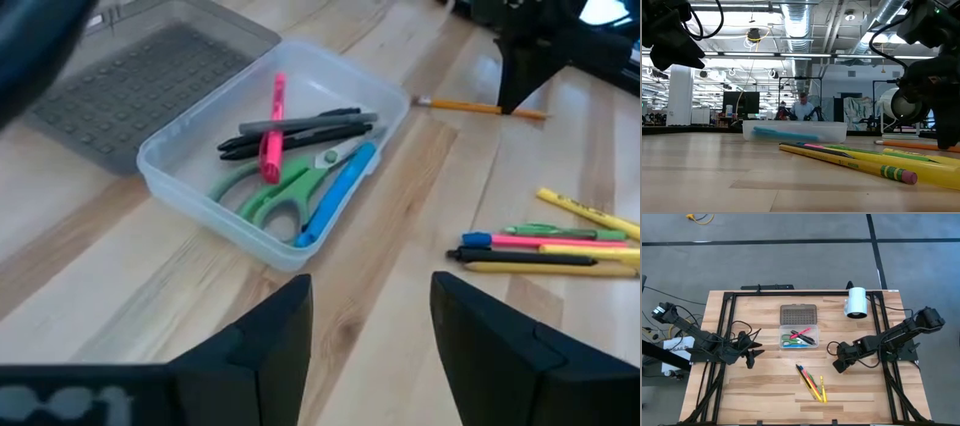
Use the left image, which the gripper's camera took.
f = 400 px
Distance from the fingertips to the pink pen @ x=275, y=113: 25.5 cm.
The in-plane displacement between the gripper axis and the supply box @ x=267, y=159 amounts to 6.5 cm to the left and 0.0 cm up.
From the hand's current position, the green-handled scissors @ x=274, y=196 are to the left.
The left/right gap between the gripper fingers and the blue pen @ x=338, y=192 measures 1.2 cm to the left.
